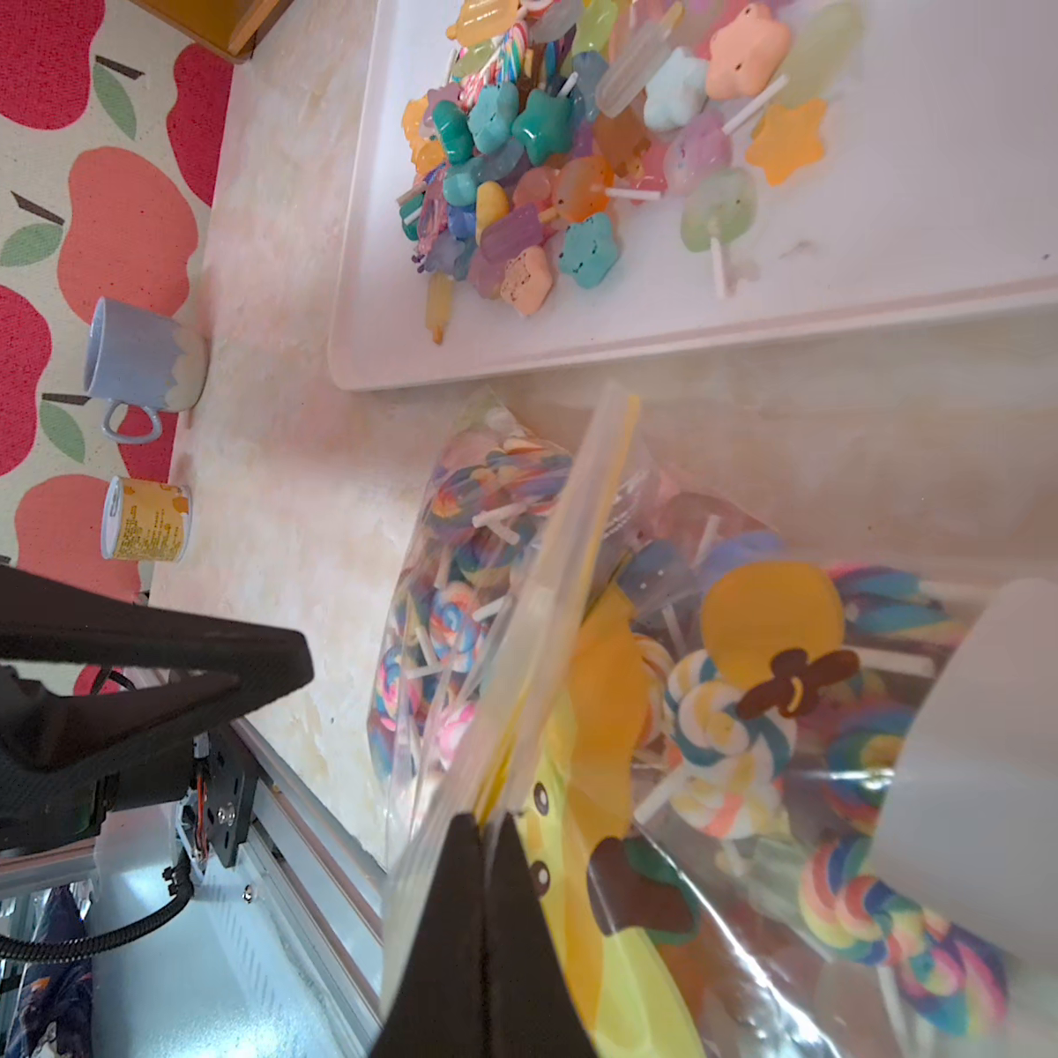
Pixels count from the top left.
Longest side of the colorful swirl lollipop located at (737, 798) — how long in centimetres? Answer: Estimated 2.0 centimetres.
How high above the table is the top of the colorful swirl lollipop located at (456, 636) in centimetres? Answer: It reaches 5.4 centimetres.
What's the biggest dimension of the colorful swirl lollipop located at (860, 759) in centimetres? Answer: About 2.1 centimetres.
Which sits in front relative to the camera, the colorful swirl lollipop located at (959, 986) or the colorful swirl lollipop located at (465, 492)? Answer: the colorful swirl lollipop located at (959, 986)
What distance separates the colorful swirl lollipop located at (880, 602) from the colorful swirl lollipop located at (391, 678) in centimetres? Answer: It comes to 14.6 centimetres.
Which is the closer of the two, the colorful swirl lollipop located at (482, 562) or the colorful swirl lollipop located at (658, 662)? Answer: The colorful swirl lollipop located at (658, 662), I think.
